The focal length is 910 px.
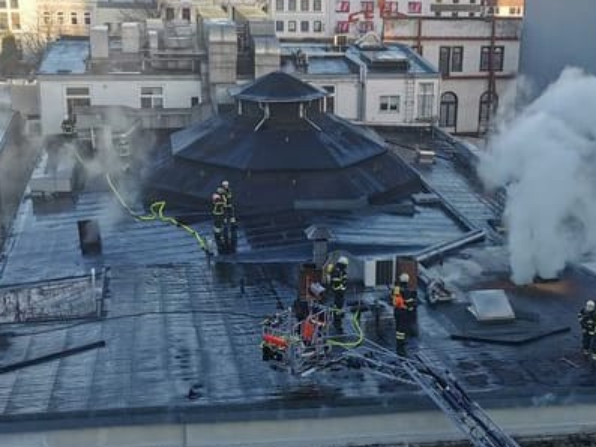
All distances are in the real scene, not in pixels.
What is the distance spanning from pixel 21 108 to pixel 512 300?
4581 cm

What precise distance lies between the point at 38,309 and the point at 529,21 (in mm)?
52874

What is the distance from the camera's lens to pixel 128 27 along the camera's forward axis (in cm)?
5322

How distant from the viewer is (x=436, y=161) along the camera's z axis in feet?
139

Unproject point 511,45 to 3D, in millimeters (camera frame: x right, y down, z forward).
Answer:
(17038, -14234, 71373)

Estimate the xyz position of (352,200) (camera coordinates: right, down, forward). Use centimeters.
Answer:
(203, -87, 3376)

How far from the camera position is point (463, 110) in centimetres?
7253

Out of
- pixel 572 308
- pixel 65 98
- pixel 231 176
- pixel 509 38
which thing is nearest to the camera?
pixel 572 308

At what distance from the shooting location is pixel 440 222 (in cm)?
3290

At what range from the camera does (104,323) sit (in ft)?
80.4

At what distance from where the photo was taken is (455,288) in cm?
2652

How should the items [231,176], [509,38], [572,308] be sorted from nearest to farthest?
1. [572,308]
2. [231,176]
3. [509,38]

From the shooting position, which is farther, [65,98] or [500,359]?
[65,98]

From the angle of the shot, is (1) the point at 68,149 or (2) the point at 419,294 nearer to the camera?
(2) the point at 419,294

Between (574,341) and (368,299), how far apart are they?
5.88 m

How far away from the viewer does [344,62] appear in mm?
55699

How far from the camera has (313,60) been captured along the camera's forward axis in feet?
185

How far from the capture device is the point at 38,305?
2617cm

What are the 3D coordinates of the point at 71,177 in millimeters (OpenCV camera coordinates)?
(-9151, -1863, 37712)

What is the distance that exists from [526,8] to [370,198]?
137 feet

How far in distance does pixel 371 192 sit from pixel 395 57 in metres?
22.8

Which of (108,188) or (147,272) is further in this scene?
(108,188)

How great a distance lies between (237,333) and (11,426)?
253 inches
